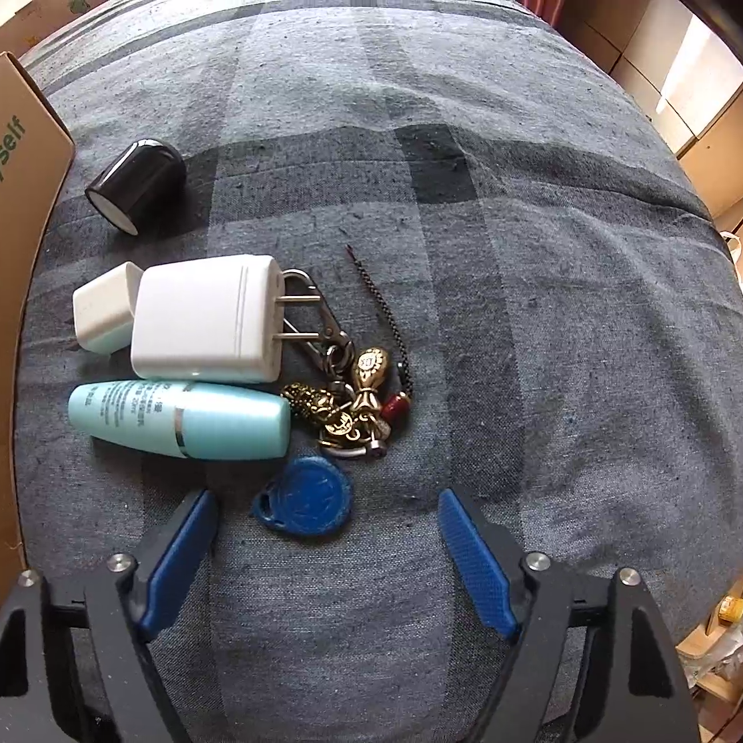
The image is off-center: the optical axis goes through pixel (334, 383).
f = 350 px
What is the camera-relative position of the round blue key fob, in millimeters, with the axes x right, y down, z forward?

[-7, 34, 110]

Using the camera axes x right, y down, z forward, what are the x, y, z coordinates of the charger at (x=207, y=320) in millimeters?

[-38, -24, 104]

